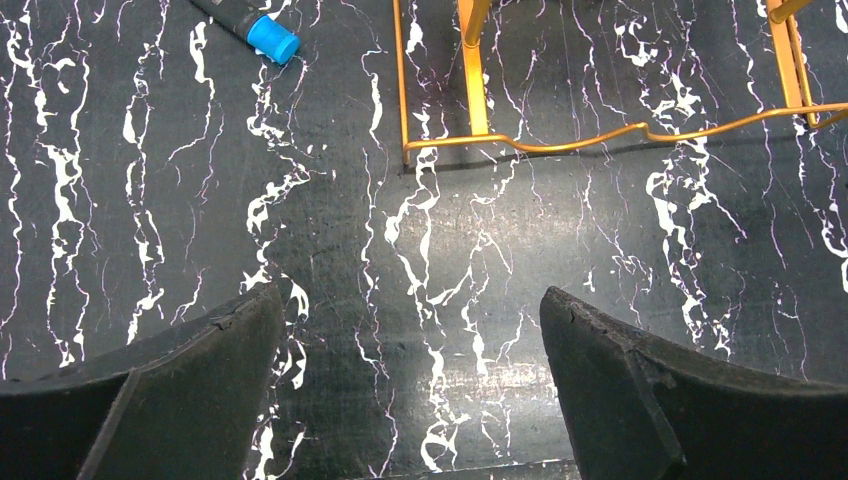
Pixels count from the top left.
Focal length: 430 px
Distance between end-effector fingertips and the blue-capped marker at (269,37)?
My estimate: 28.3 centimeters.
